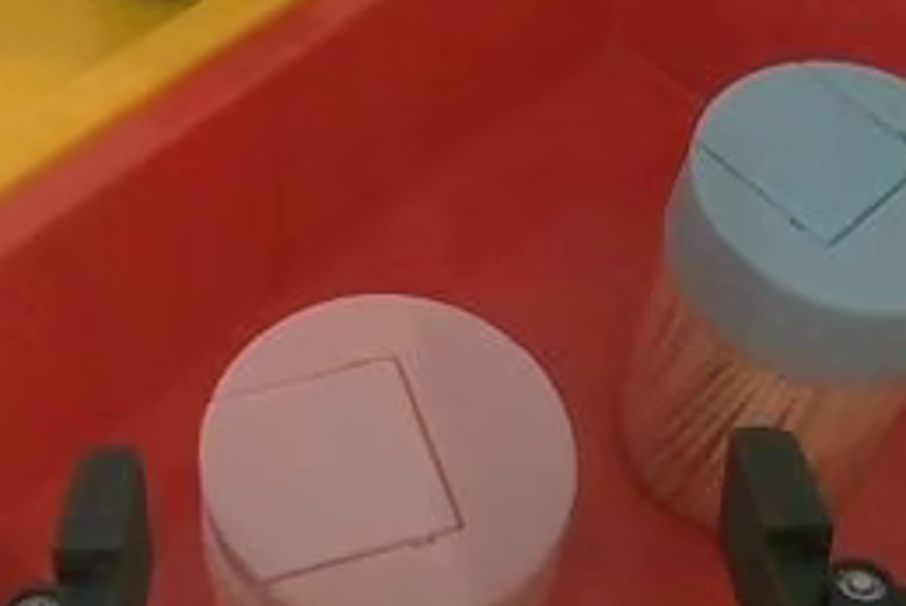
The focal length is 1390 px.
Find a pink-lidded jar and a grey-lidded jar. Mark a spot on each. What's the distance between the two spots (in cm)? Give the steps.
Pink-lidded jar: pixel (390, 460), depth ≈ 18.0 cm
Grey-lidded jar: pixel (841, 215), depth ≈ 20.8 cm
Gap in the image plane ≈ 7.5 cm
Depth gap = 20.8 - 18.0 = 2.8 cm
Distance = sqrt(gap in the image plane^2 + depth gap^2) = sqrt(7.5^2 + 2.8^2) = 8.0 cm
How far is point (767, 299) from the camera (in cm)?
20.5
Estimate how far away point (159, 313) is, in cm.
26.0
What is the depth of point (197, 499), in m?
0.263
